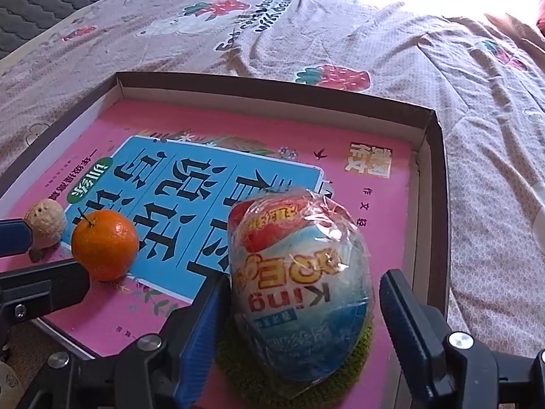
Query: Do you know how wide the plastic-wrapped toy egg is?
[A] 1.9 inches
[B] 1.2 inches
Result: A
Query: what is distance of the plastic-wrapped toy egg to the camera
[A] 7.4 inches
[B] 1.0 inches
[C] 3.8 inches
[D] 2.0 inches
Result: C
